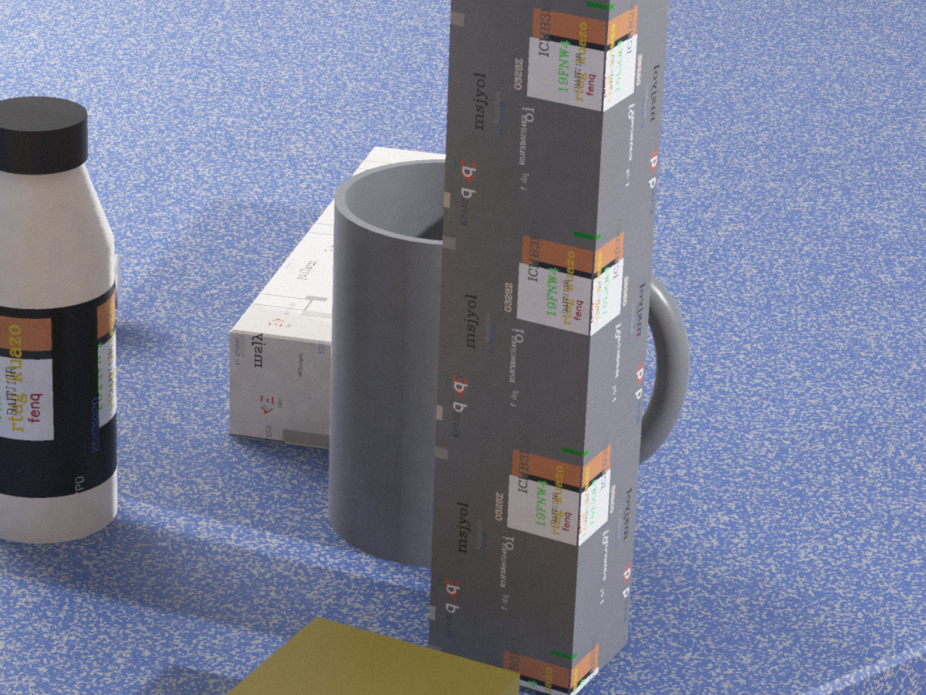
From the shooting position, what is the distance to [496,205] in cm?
76.3

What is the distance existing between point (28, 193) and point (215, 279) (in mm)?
229

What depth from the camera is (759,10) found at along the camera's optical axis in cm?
139.0

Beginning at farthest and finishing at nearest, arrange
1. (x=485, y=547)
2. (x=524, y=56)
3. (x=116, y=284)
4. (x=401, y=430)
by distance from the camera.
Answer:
(x=116, y=284)
(x=401, y=430)
(x=485, y=547)
(x=524, y=56)

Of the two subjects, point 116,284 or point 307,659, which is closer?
point 307,659

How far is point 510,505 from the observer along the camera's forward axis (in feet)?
2.604

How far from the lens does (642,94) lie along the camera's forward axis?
75.9 cm

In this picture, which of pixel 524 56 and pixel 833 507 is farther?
pixel 833 507

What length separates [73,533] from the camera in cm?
88.2

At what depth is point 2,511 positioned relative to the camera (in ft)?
2.881

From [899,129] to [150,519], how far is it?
1.527 ft

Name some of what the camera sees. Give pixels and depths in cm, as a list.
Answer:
- bottle [54, 329]: 85.4 cm

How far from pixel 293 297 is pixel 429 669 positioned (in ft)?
0.714

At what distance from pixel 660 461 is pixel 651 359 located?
3.13 inches

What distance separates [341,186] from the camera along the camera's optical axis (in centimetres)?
87.3

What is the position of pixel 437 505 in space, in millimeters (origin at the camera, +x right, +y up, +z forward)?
(-7, -43, 805)

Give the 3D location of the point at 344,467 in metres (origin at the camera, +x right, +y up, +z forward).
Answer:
(-0.035, -0.035, 0.880)

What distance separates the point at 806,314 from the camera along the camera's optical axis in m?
1.059
